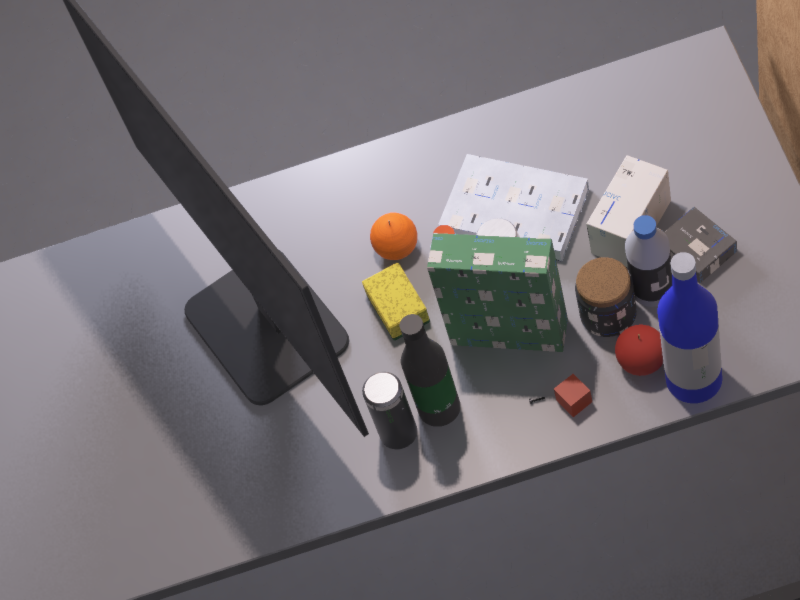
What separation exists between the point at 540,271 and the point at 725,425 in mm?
961

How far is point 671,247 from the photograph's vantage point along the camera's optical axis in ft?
8.967

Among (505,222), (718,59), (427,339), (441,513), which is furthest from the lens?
(441,513)

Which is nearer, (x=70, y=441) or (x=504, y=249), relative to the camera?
(x=504, y=249)

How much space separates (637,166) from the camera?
2.750 metres

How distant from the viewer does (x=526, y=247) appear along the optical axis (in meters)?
2.559

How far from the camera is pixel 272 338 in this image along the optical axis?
9.163 ft

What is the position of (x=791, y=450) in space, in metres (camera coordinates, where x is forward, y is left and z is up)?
(3.337, -0.667, -0.256)

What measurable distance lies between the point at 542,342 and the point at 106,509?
64.5 centimetres

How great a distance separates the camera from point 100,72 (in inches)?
105.89

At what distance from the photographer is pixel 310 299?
226.1 centimetres

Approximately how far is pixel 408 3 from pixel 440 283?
1500mm

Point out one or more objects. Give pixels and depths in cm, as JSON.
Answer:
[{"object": "jar", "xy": [605, 297], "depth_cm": 263.4}, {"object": "box", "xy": [701, 242], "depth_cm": 272.9}]

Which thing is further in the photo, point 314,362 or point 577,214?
point 577,214

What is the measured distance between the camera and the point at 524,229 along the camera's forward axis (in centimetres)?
279.0

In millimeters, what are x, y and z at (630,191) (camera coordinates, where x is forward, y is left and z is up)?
(2731, -321, 151)

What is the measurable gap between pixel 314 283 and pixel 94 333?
1.087 feet

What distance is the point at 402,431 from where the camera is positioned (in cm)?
263.5
